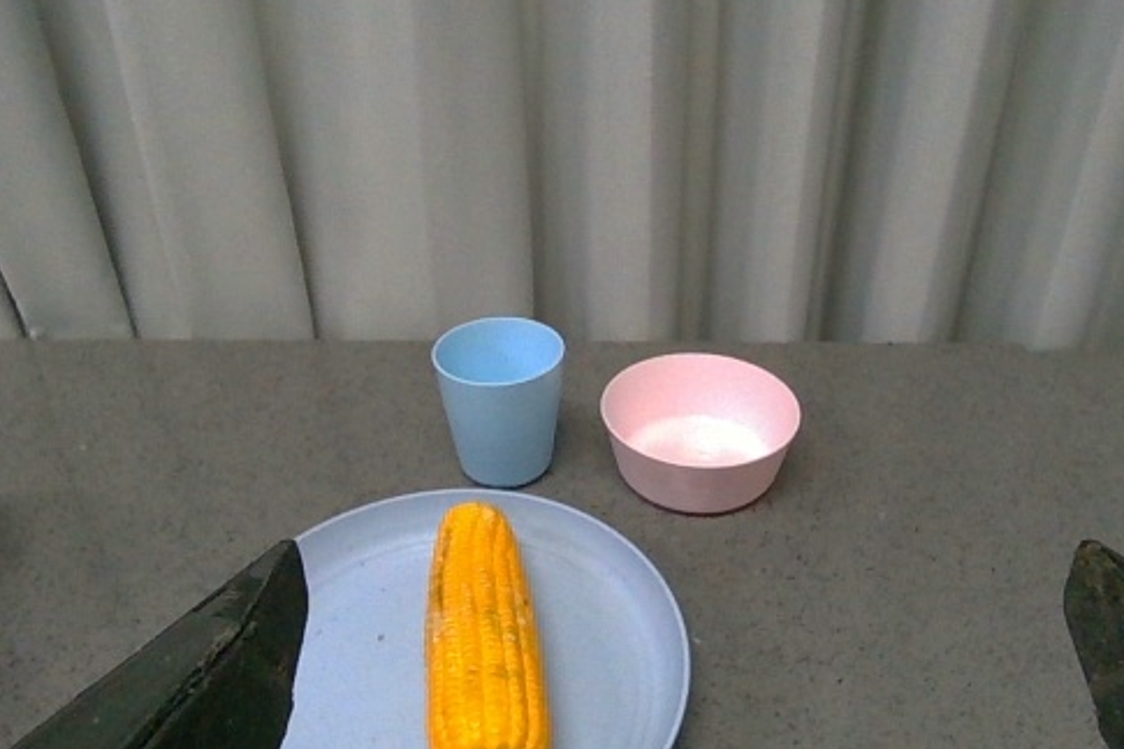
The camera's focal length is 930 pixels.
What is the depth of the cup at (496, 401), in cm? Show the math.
Physical span ≈ 6.7 cm
Edge pixels: (443, 401), (559, 401)
Span in the image = 559 − 443 = 116 px
Distance from the camera = focal length × physical span / span in the image = 930 × 6.7 / 116 = 53.7 cm
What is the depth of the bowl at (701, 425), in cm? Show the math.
Physical span ≈ 11.2 cm
Edge pixels: (610, 433), (793, 433)
Span in the image = 793 − 610 = 183 px
Distance from the camera = focal length × physical span / span in the image = 930 × 11.2 / 183 = 56.9 cm
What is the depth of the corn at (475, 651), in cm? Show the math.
Physical span ≈ 4.8 cm
Edge pixels: (426, 657), (539, 644)
Span in the image = √((539 − 426)² + (657 − 644)²) = 114 px
Distance from the camera = focal length × physical span / span in the image = 930 × 4.8 / 114 = 39.2 cm
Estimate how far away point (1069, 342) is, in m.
0.711
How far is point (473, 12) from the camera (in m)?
0.597
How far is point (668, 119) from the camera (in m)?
0.645
